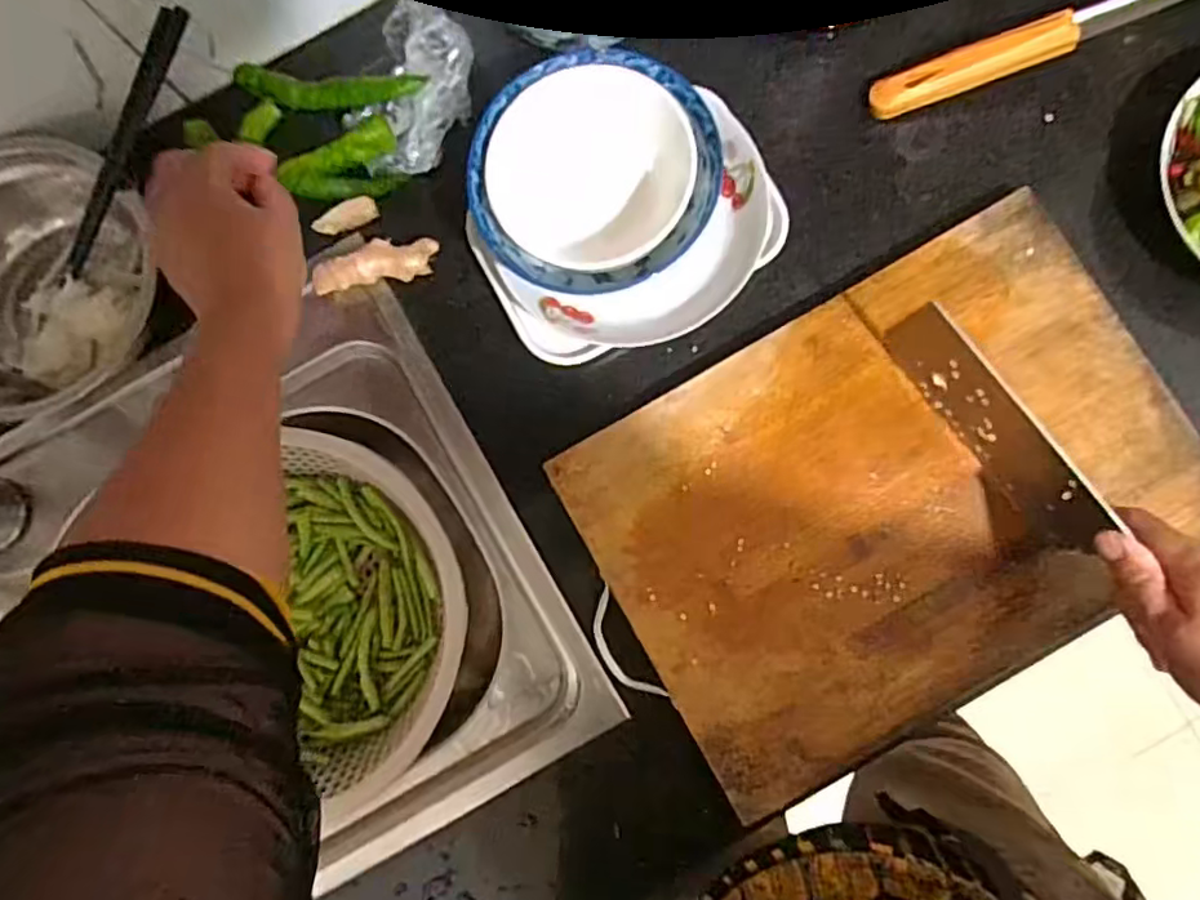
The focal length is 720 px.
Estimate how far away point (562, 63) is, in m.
0.426
